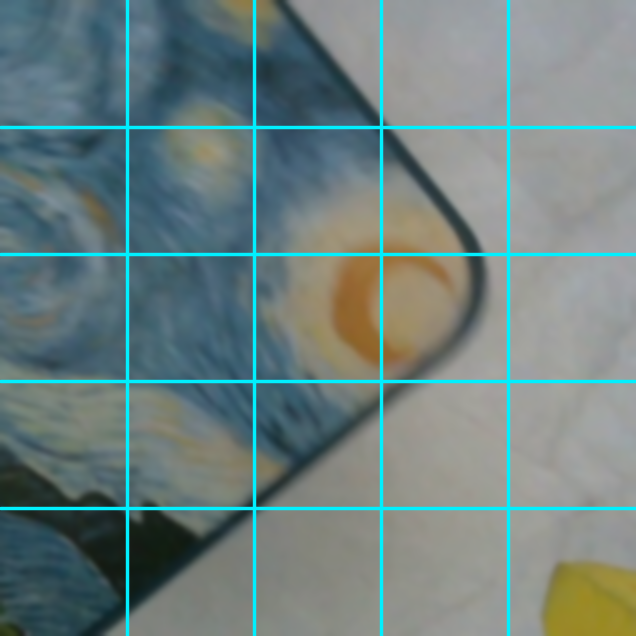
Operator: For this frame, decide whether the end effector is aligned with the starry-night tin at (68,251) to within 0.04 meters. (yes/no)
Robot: no
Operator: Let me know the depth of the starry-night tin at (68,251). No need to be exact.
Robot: 0.17 meters
